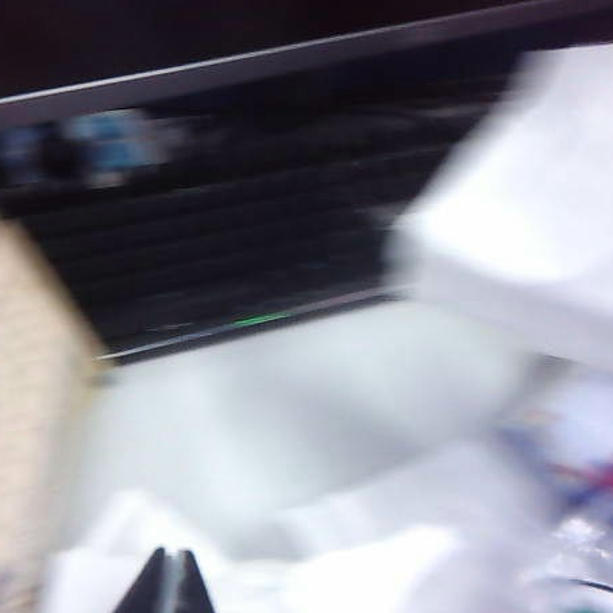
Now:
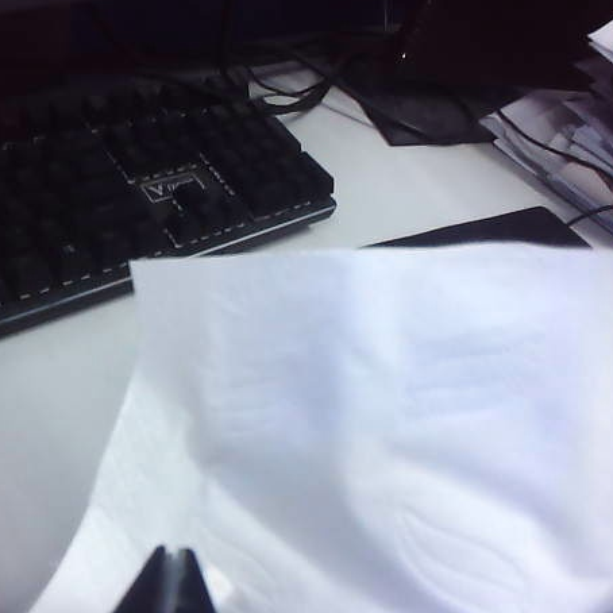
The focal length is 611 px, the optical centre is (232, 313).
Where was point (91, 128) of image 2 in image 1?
[351, 162]
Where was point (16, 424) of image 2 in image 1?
[266, 406]
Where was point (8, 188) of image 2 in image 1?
[280, 211]
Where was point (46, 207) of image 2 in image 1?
[309, 229]
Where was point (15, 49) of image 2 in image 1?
[296, 92]
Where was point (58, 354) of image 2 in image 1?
[303, 354]
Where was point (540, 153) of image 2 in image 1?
out of view
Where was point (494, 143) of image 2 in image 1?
out of view
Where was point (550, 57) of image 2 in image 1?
out of view
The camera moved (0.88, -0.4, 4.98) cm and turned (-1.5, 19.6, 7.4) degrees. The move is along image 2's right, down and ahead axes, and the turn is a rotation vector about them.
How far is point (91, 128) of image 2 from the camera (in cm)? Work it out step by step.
Same point in image 1: (351, 162)
Lens distortion: small
With the camera's turn undone = (351, 162) rotated by (1.5, -19.6, -7.4) degrees = (119, 145)
Parallax in x = 119 - 91 = 28 px
Pixels from centre = 119 - 232 = -113 px
Depth = (focal length × move right - pixels from centre × move ahead) / parallax = (611 × 0.88 - (-113) × 4.98) / 28 = (537.68 - (-562.74)) / 28 = 1100.42 / 28 = 39.3 cm
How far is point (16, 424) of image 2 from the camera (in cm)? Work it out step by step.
Same point in image 1: (266, 406)
Lens distortion: small
With the camera's turn undone = (266, 406) rotated by (1.5, -19.6, -7.4) degrees = (64, 401)
Parallax in x = 64 - 16 = 48 px
Pixels from centre = 64 - 232 = -168 px
Depth = (focal length × move right - pixels from centre × move ahead) / parallax = (611 × 0.88 - (-168) × 4.98) / 48 = (537.68 - (-836.64)) / 48 = 1374.32 / 48 = 28.6 cm
